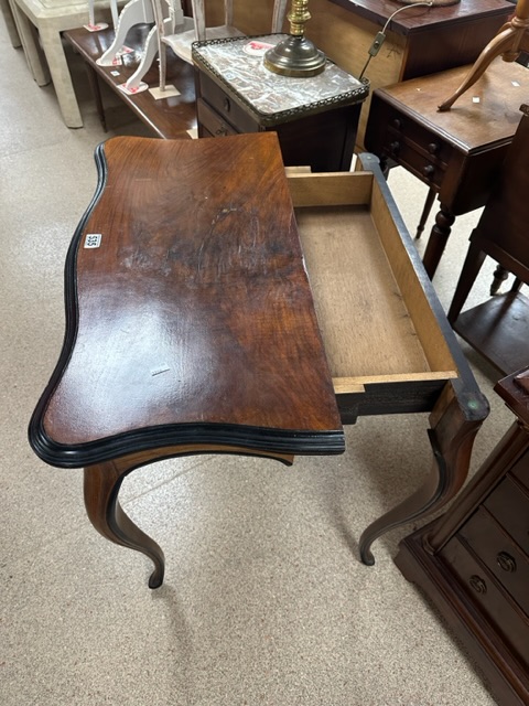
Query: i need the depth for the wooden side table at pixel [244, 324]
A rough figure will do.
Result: 1.01 meters
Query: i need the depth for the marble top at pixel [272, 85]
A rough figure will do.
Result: 1.59 meters
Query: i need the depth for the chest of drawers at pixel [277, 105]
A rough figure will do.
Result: 1.52 meters
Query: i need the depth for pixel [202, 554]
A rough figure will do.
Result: 1.45 meters
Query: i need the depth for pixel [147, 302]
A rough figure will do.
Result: 1.03 meters
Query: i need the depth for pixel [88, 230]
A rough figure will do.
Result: 1.14 meters
